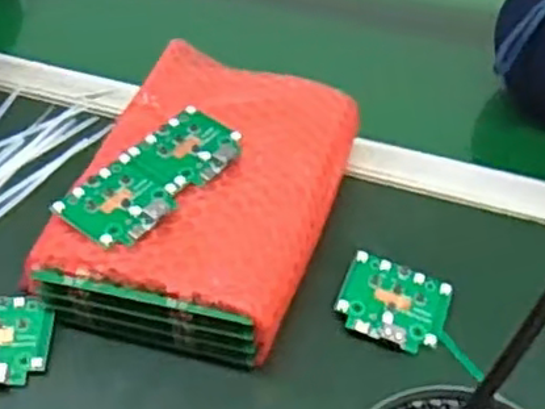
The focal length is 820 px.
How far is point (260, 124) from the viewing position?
514 mm

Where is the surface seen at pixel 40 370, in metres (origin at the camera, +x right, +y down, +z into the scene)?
(-0.124, 0.088, 0.435)

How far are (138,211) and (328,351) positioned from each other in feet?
0.43

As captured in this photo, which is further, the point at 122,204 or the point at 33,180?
the point at 33,180

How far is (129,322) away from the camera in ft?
1.46

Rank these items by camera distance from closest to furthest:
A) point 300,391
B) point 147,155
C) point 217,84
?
point 300,391 → point 147,155 → point 217,84

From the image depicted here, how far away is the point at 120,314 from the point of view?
1.456 feet

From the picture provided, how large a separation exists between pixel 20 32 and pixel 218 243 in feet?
1.57

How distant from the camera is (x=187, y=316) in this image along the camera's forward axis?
1.395ft

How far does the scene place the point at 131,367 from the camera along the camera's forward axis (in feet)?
1.44

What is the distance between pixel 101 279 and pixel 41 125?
0.664ft

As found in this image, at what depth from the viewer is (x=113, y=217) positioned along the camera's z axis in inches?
17.68

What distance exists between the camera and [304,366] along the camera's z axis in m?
0.45

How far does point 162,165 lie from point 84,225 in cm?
6.1

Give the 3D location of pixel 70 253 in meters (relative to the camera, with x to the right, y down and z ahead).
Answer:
(-0.109, 0.026, 0.437)

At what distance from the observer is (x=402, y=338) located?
0.45m

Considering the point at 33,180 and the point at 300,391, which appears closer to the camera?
the point at 300,391

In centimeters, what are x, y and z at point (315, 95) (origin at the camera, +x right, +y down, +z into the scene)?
(2.9, -7.3, 54.3)

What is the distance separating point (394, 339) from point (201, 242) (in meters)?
0.12

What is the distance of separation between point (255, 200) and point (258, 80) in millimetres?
117

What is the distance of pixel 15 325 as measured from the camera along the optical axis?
17.71 inches

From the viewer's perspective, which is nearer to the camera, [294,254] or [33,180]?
[294,254]

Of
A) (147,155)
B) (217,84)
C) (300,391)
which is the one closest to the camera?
(300,391)
